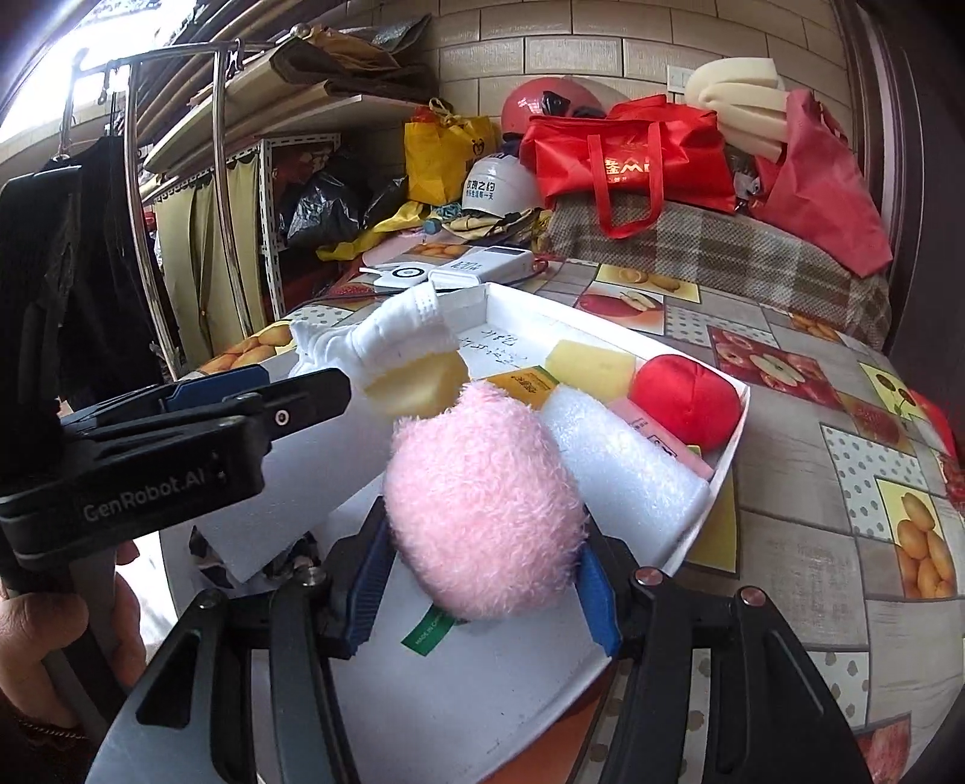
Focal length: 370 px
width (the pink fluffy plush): 5cm
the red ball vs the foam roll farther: the red ball
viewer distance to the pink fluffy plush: 9cm
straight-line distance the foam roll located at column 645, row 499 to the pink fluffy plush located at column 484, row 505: 8cm
